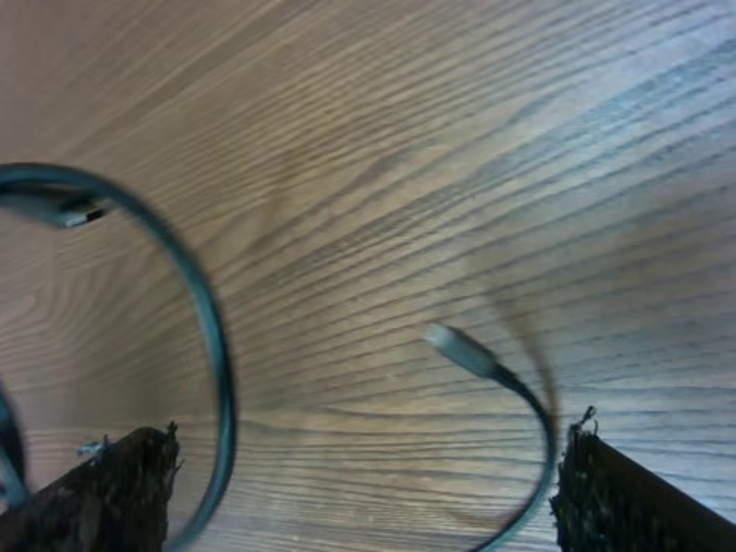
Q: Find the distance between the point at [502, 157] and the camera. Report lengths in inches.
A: The depth is 8.2 inches.
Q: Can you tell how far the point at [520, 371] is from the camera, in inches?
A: It's roughly 8.7 inches from the lens.
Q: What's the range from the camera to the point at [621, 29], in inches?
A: 7.1 inches from the camera.
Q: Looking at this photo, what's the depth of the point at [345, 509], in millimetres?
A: 287 millimetres, roughly.
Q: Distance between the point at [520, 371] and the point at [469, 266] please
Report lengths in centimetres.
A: Just about 5.2 centimetres.
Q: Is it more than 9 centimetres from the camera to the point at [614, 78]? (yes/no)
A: yes
